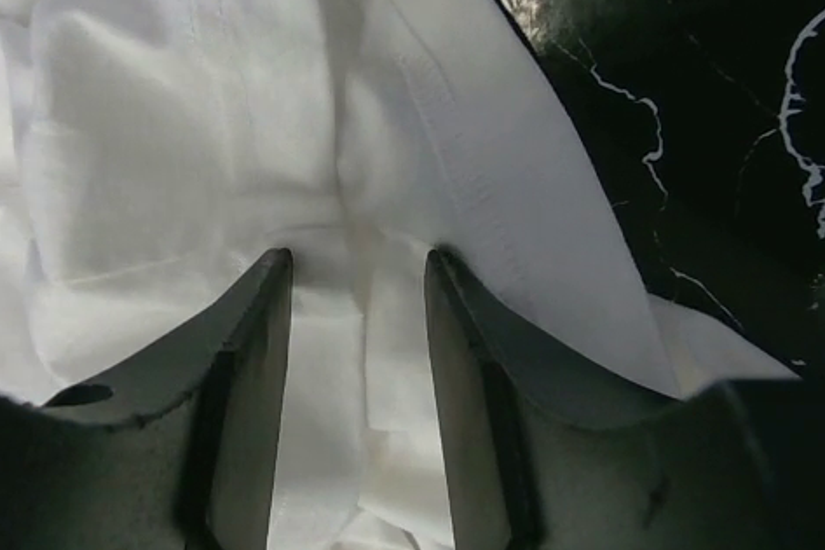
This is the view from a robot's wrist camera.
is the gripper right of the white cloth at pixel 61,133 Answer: yes
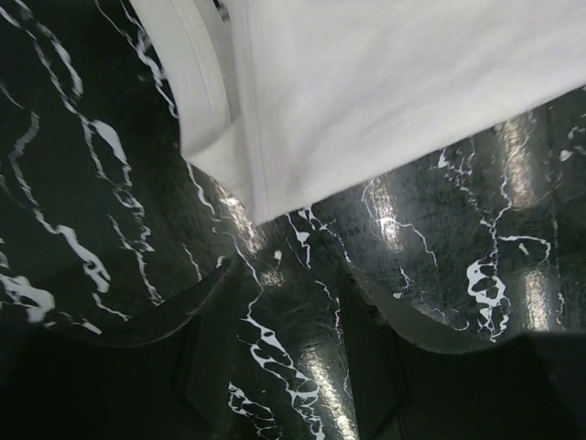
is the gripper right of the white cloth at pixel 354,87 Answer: no
